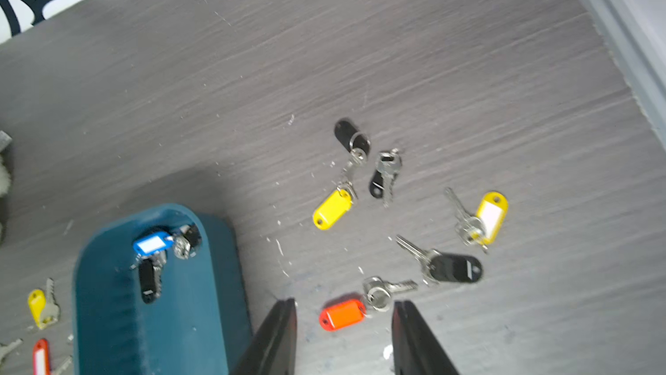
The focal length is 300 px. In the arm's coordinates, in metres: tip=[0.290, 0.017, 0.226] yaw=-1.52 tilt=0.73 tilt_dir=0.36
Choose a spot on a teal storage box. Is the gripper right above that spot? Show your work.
Teal storage box: pixel (156, 353)
Going straight down, the gripper lands at: (411, 247)
Error right in the picture ≈ -0.285 m
Error up in the picture ≈ -0.116 m
Picture right, in the arm's axes = (cos(yaw), sin(yaw)) = (cos(-1.52), sin(-1.52)) = (0.051, -0.999)
Picture up, in the arm's axes = (-sin(yaw), cos(yaw)) = (0.999, 0.051)
Move = error right × picture right + error up × picture up = -0.285 × (0.051, -0.999) + (-0.116) × (0.999, 0.051) = (-0.130, 0.279) m
Goal = tip + move = (0.290, 0.017) + (-0.130, 0.279) = (0.160, 0.296) m
Distance to move = √((-0.130)² + 0.279²) = 0.308 m
Lined up (within 0.02 m)? 0.308 ≥ 0.02, so no
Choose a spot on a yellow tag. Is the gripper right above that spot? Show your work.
Yellow tag: pixel (336, 204)
Going straight down, the gripper lands at: (411, 247)
Error right in the picture ≈ -0.077 m
Error up in the picture ≈ 0.039 m
Picture right, in the arm's axes = (cos(yaw), sin(yaw)) = (cos(-1.52), sin(-1.52)) = (0.051, -0.999)
Picture up, in the arm's axes = (-sin(yaw), cos(yaw)) = (0.999, 0.051)
Move = error right × picture right + error up × picture up = -0.077 × (0.051, -0.999) + 0.039 × (0.999, 0.051) = (0.035, 0.079) m
Goal = tip + move = (0.290, 0.017) + (0.035, 0.079) = (0.325, 0.096) m
Distance to move = √(0.035² + 0.079²) = 0.086 m
Lined up (within 0.02 m)? 0.086 ≥ 0.02, so no
